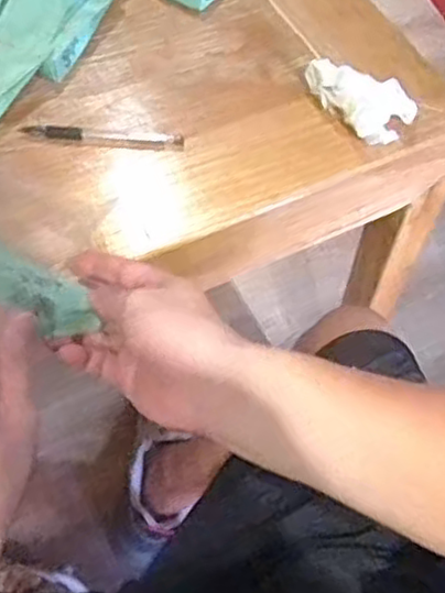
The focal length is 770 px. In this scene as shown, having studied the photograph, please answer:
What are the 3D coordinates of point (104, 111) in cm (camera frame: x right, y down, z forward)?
(-10.3, -16.1, 66.0)

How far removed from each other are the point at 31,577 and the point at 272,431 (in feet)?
2.325

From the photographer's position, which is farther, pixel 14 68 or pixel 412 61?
pixel 412 61

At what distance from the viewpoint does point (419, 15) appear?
202.0 centimetres

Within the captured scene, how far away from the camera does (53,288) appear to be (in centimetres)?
49.6

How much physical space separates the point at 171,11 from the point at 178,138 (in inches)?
6.68

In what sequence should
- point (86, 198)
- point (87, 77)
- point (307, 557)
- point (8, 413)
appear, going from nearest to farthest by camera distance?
point (8, 413)
point (307, 557)
point (86, 198)
point (87, 77)

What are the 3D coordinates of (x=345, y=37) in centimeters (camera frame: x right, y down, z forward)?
(11.5, -24.4, 72.0)

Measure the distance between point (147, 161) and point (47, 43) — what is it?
0.481 ft

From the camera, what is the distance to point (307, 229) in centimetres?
68.8

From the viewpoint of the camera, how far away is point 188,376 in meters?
0.428

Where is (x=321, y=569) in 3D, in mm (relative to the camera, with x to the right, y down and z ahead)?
(68, 188, 533)

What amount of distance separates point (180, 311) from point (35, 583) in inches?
27.35

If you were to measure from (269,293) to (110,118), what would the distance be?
81.4 cm

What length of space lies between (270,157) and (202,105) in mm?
81

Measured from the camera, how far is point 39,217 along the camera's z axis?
59.1 cm

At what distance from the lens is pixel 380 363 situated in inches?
27.72

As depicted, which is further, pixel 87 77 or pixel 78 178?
pixel 87 77

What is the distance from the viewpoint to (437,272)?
1.585 metres

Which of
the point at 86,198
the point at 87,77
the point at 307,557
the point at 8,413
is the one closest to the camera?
the point at 8,413

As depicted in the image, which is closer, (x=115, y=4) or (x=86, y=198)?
(x=86, y=198)

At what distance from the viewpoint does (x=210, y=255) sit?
2.043ft

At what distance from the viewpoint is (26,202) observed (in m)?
0.594
